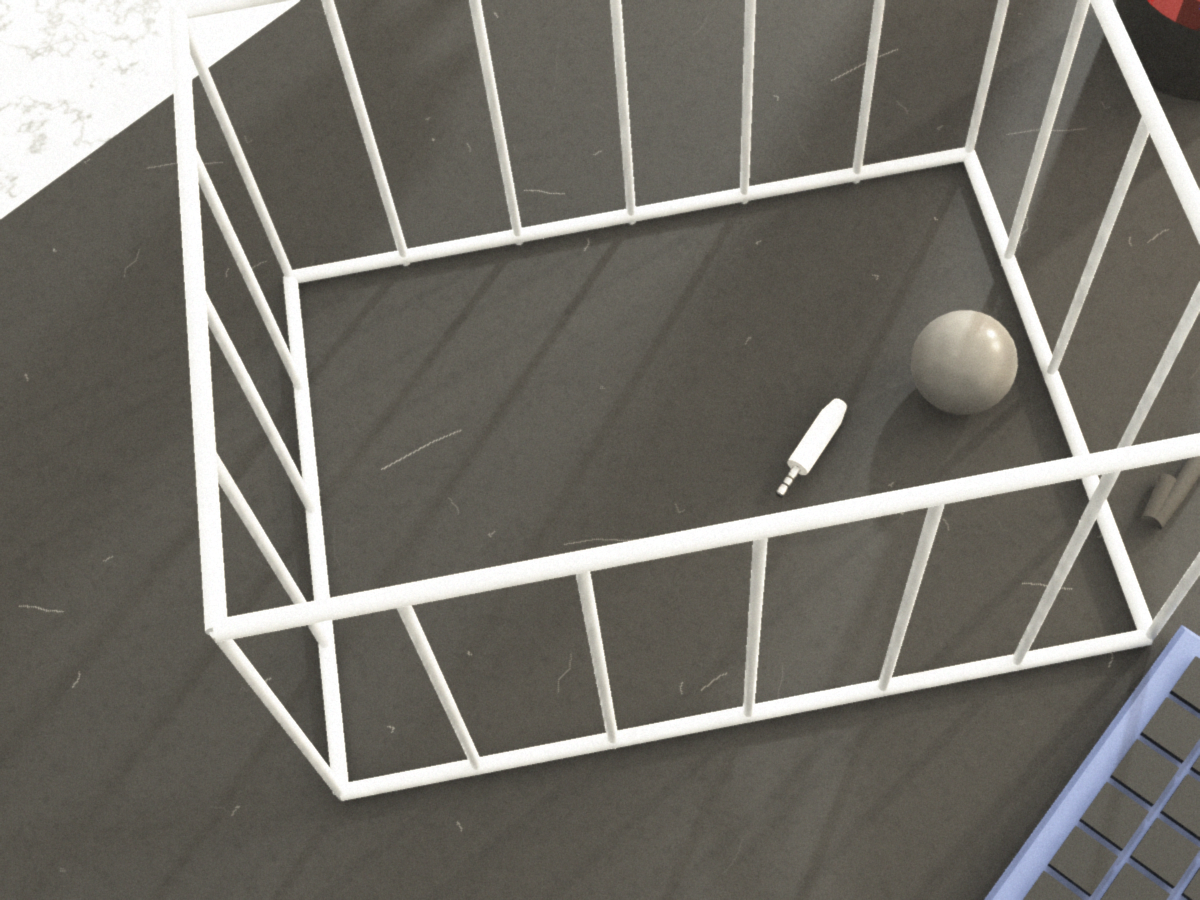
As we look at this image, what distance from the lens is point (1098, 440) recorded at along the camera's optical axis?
0.591 m

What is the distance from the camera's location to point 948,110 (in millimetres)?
671

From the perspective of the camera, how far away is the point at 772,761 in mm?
540

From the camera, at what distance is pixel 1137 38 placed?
0.659m

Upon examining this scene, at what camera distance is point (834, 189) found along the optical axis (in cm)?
65.5

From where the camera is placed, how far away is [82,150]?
179.9 centimetres

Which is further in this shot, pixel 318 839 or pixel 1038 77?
pixel 1038 77

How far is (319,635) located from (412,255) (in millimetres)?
176

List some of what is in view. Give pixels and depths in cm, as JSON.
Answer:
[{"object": "plug", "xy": [813, 443], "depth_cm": 58.8}]

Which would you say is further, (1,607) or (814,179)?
(814,179)

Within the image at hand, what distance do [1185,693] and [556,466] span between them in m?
0.242

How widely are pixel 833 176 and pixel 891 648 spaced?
231mm

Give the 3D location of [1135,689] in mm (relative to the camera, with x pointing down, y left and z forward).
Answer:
(83, -185, 532)

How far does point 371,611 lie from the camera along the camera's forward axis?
404 mm

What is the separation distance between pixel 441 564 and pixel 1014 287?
10.02 inches

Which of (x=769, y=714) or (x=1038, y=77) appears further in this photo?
(x=1038, y=77)

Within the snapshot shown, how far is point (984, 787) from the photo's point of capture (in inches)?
20.91

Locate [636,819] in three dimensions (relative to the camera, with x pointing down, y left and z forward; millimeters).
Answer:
(128, -13, 533)
